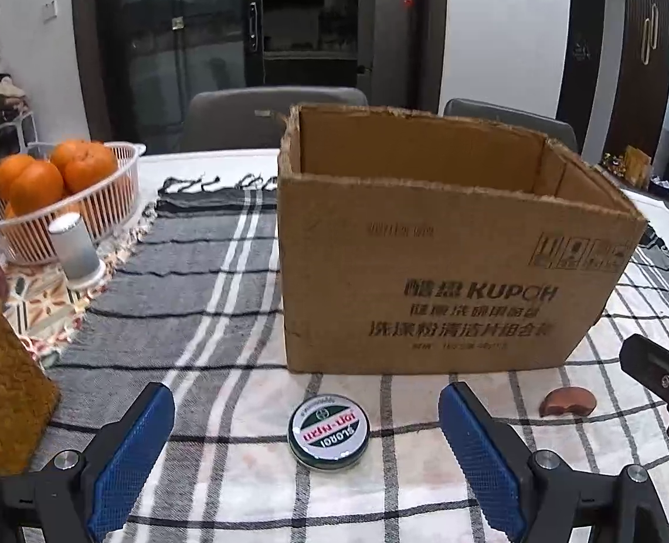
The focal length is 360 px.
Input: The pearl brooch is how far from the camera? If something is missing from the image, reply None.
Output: None
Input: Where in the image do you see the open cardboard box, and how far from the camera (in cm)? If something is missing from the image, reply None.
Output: (451, 265), 18.6 cm
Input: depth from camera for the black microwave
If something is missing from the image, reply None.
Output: None
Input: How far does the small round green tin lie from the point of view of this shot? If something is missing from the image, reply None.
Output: 19.6 cm
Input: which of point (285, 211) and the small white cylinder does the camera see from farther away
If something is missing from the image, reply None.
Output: The small white cylinder
